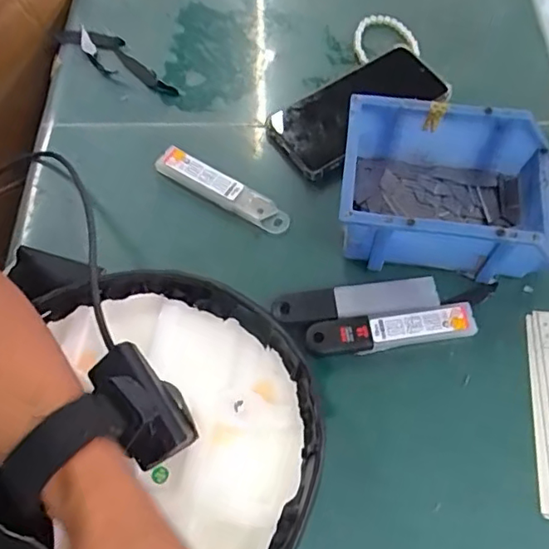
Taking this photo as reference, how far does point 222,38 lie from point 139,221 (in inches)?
8.65

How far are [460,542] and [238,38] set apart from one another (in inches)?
19.17

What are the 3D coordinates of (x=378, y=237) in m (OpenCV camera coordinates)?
(0.076, -0.027, 0.404)

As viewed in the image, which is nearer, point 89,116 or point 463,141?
point 463,141

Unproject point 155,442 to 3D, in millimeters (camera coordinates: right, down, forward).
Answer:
(-66, 94, 319)

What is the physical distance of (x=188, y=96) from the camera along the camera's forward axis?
0.53m

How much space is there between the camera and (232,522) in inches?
12.81

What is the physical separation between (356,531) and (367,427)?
67 millimetres

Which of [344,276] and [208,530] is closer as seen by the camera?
[208,530]

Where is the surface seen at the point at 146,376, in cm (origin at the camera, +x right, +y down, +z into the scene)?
(-7.5, 6.0, 33.6)

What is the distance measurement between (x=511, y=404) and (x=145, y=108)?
1.355 feet

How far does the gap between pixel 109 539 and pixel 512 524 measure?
260 millimetres

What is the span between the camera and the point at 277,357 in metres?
0.37

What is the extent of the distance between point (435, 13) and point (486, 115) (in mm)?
296

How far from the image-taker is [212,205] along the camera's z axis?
0.48 m

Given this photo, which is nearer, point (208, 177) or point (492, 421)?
point (492, 421)

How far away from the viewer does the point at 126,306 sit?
39.3 centimetres

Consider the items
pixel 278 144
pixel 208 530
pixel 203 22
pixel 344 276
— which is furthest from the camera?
pixel 203 22

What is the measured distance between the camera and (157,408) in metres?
0.32

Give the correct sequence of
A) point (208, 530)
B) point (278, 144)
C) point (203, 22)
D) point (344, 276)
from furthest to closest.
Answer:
point (203, 22) > point (278, 144) > point (344, 276) > point (208, 530)

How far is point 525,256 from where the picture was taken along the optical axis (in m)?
0.40

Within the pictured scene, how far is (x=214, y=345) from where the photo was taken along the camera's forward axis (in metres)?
0.38

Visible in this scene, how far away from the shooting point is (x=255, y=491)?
33.7 centimetres
